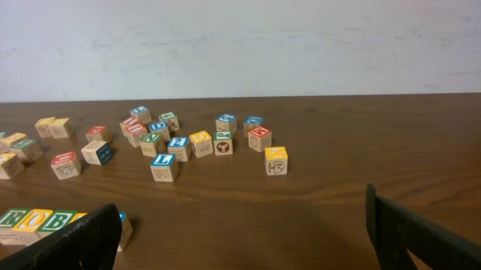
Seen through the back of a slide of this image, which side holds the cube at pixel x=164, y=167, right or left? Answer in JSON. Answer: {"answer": "right"}
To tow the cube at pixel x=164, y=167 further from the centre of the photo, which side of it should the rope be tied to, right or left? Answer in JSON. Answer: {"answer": "left"}
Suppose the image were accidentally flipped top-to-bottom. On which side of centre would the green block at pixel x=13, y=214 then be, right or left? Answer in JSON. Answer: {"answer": "left"}
